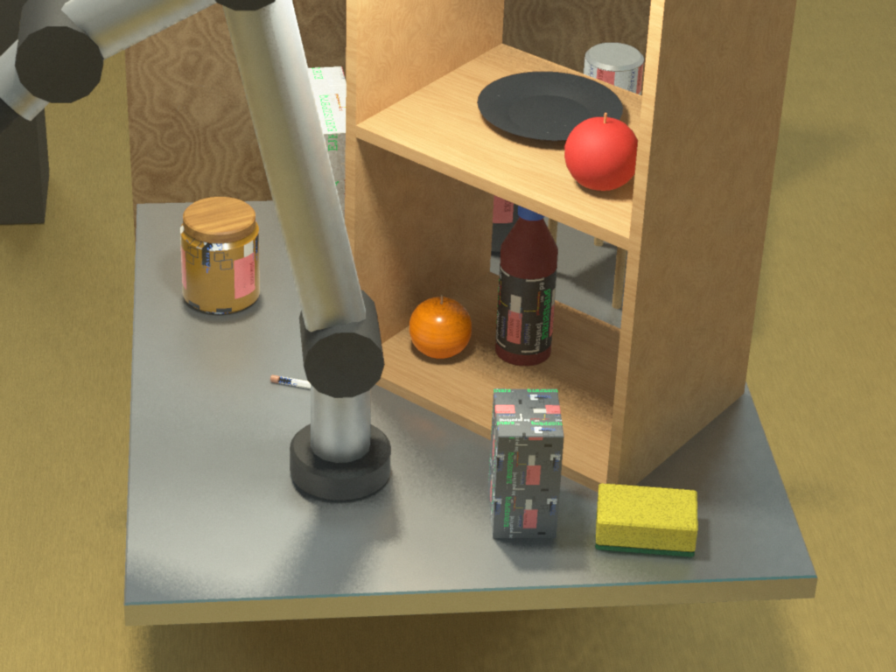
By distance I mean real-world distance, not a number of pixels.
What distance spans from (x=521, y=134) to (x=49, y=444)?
4.328 ft

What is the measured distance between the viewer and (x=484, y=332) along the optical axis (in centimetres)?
247.9

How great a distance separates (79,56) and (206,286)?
1.766ft

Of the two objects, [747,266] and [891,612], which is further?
[891,612]

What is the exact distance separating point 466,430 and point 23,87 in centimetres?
62.2

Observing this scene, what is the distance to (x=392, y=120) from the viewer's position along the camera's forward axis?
89.17 inches

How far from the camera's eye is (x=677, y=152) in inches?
81.53

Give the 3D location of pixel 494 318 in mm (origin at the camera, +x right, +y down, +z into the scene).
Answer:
(53, -20, 2503)

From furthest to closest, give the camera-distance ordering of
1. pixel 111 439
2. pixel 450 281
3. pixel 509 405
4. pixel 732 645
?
pixel 111 439, pixel 732 645, pixel 450 281, pixel 509 405

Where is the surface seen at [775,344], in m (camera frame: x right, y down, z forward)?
(0.532, 0.014, 3.582)

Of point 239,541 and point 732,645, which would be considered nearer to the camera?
point 239,541

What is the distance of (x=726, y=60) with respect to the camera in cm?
208.2

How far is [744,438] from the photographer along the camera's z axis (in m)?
2.350

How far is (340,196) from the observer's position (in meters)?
2.512

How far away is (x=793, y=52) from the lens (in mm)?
4464

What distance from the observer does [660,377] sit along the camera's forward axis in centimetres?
222.7

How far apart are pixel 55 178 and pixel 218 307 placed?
5.021 feet

